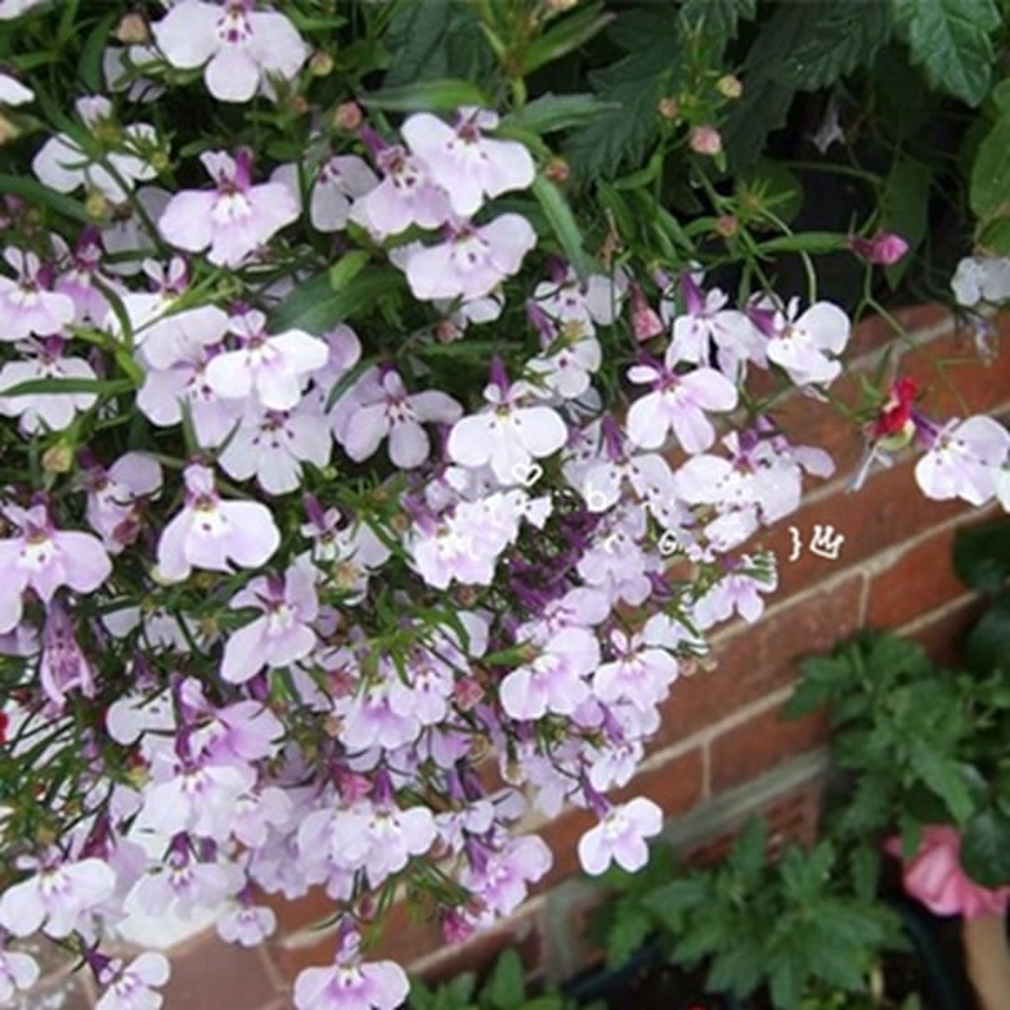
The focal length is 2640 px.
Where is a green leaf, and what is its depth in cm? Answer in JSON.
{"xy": [334, 303], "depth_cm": 39.6}
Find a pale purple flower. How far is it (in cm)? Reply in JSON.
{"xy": [229, 212], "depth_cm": 38.4}
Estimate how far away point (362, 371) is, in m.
0.41
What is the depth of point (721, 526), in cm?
45.4
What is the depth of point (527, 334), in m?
0.43
